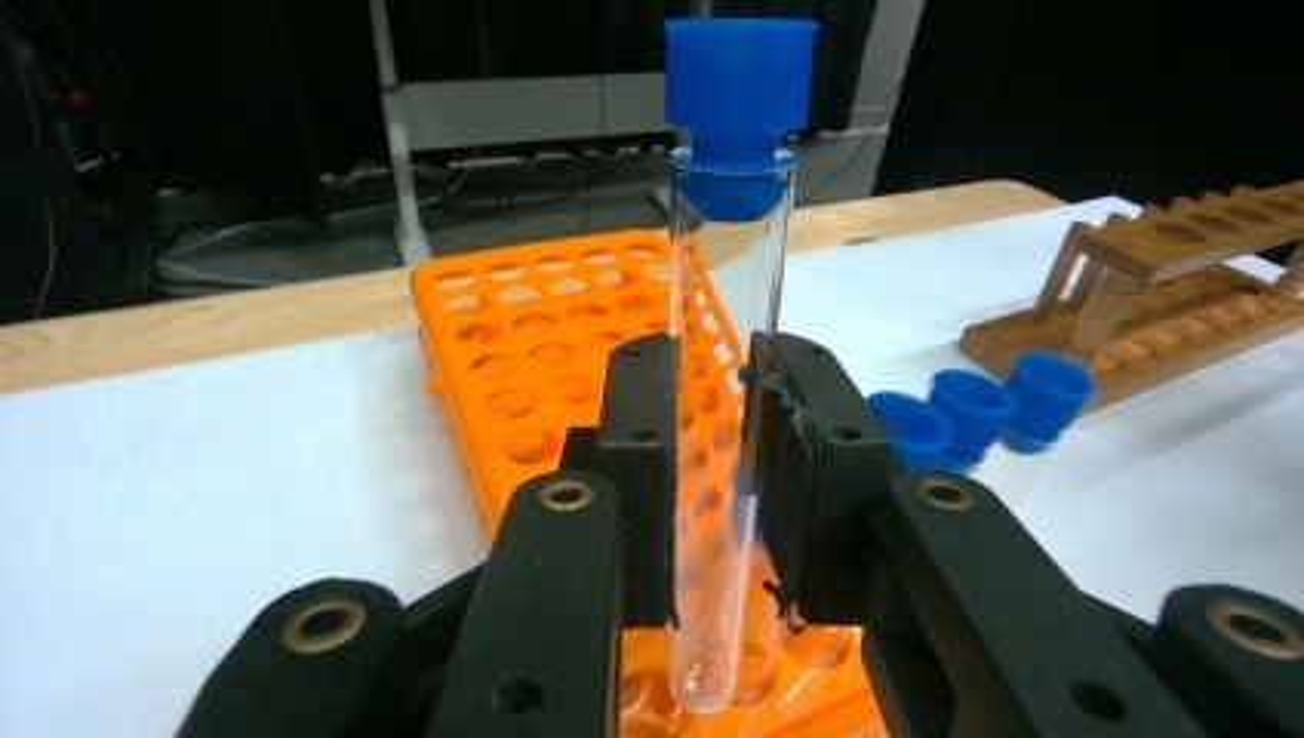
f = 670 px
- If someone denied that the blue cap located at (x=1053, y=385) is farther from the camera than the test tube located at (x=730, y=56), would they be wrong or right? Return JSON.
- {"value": "wrong"}
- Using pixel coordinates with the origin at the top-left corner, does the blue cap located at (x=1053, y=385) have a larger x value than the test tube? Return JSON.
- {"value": "yes"}
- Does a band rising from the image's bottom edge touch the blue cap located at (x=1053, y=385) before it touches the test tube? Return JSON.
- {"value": "yes"}
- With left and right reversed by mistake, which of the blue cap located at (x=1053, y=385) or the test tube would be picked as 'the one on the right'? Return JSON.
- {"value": "the test tube"}
